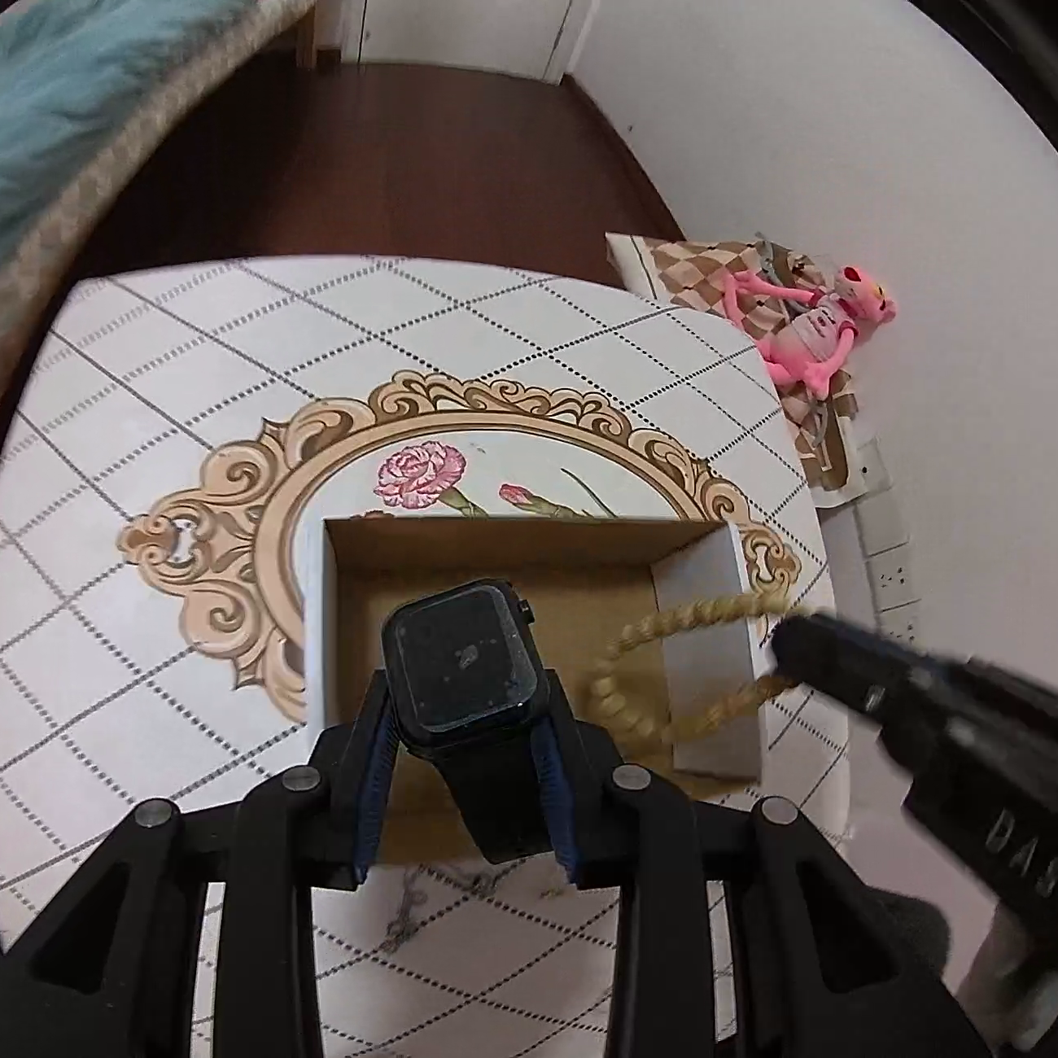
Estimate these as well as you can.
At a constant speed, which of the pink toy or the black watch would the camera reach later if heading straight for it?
the pink toy

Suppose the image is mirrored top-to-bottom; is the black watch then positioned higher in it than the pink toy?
yes

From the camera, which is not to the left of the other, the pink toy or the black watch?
the pink toy

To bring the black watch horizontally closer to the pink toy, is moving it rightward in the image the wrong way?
no

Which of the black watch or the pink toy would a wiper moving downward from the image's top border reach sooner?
the pink toy

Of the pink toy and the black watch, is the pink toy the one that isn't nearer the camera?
yes

